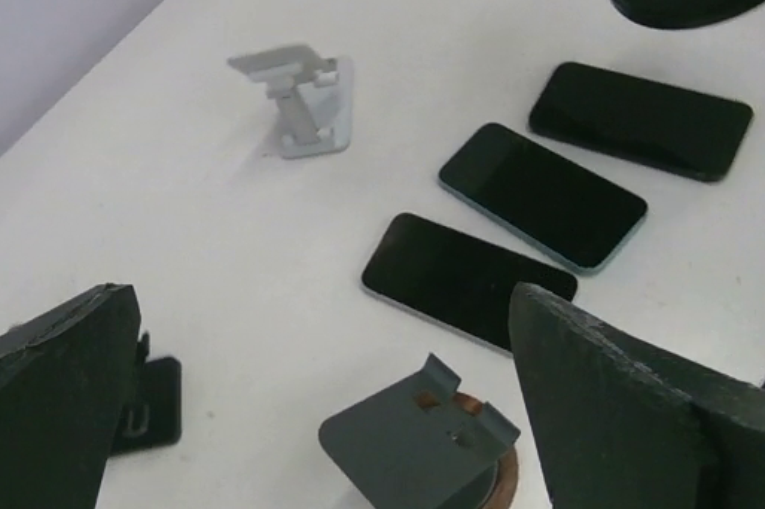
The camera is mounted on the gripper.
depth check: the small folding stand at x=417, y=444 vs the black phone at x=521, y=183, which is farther the black phone
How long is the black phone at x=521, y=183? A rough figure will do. 14 centimetres
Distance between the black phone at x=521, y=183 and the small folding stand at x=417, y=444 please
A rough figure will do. 23 centimetres
